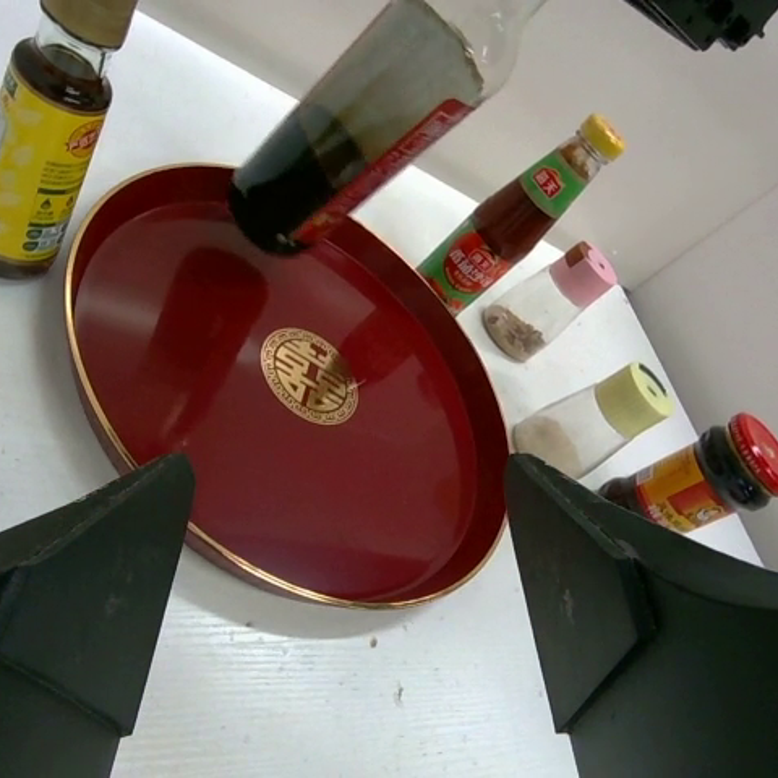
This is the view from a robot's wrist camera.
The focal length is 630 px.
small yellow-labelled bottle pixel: (29, 138)
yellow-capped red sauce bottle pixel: (516, 219)
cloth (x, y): Can't see any cloth
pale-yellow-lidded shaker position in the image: (597, 420)
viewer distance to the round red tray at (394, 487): 0.387 m
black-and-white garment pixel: No black-and-white garment visible
